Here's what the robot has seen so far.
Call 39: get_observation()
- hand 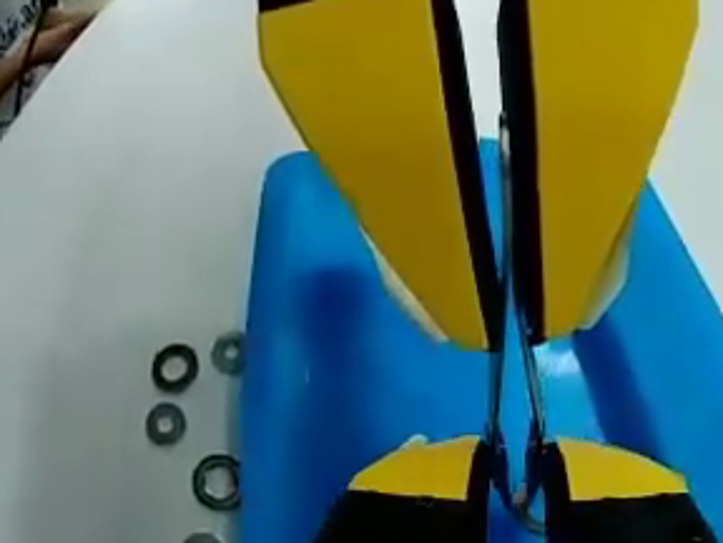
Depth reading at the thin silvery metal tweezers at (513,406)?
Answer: 16.1 cm
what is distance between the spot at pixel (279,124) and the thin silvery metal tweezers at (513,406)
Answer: 18.9 cm
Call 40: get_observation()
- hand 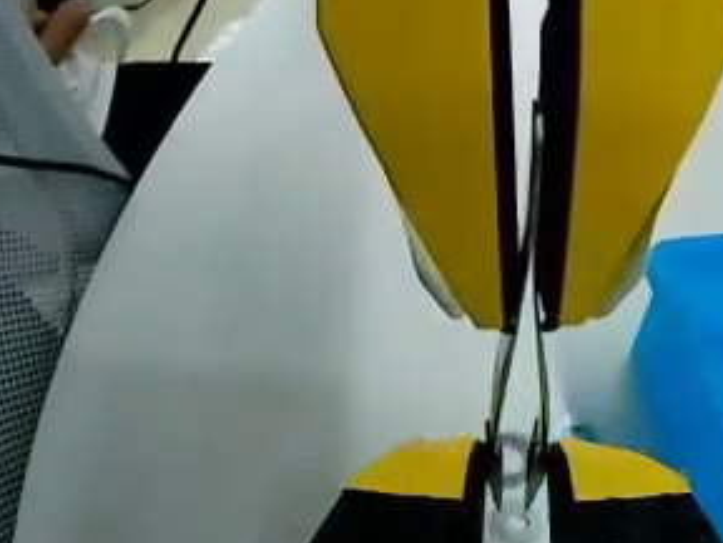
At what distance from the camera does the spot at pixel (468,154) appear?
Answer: 6.0 cm
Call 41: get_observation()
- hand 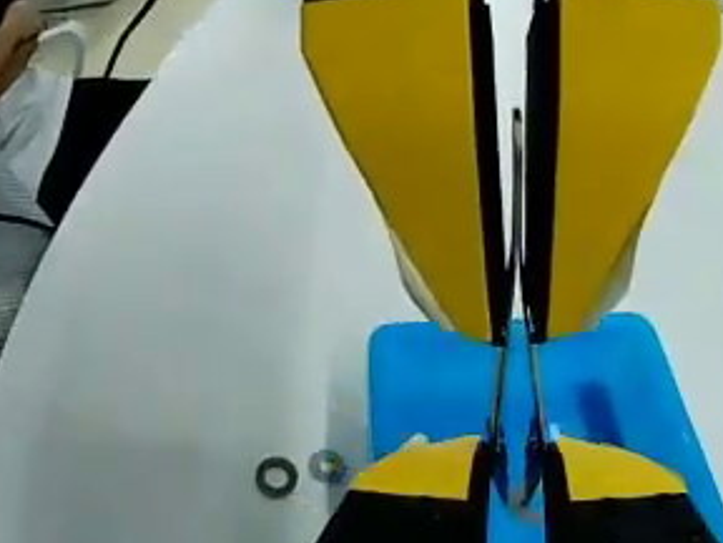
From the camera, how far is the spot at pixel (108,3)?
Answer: 286.8 cm
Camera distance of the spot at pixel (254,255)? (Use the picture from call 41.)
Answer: 32.0 cm
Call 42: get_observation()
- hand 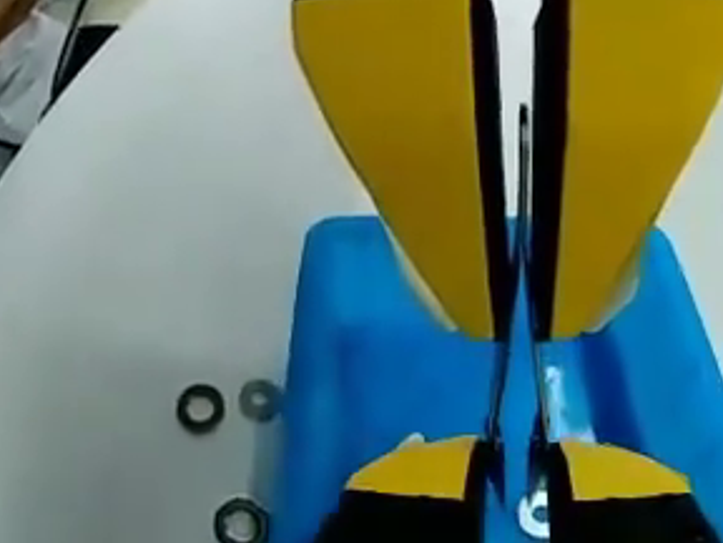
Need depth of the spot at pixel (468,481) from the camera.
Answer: 8.8 cm
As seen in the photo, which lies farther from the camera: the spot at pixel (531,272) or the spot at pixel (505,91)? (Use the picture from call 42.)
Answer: the spot at pixel (505,91)
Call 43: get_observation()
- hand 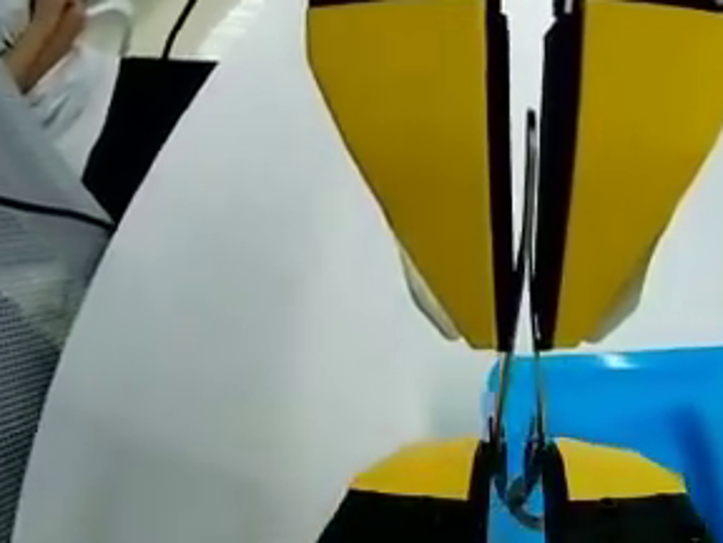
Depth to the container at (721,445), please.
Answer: 19.7 cm
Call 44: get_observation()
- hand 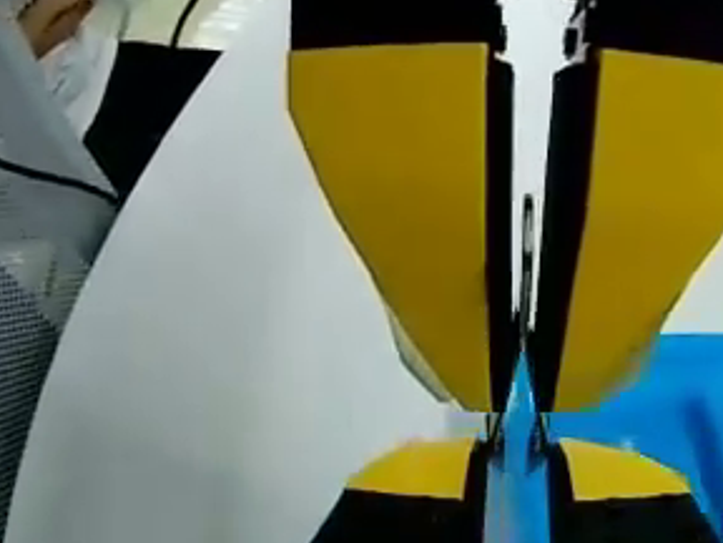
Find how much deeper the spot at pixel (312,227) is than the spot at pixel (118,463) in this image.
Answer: 9.9 cm
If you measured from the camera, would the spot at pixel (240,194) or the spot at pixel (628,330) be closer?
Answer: the spot at pixel (628,330)
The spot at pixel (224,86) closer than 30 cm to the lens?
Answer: nope
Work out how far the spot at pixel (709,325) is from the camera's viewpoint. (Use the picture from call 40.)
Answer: 17.0 cm
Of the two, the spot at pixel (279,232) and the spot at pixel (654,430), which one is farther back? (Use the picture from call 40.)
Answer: the spot at pixel (279,232)
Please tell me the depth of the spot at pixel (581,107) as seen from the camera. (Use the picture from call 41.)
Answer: 5.6 cm
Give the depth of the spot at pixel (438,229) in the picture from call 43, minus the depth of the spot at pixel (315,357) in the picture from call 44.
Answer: -19.7 cm
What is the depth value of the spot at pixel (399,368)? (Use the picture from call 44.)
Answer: 25.7 cm
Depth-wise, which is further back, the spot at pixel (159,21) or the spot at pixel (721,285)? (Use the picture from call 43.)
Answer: the spot at pixel (159,21)
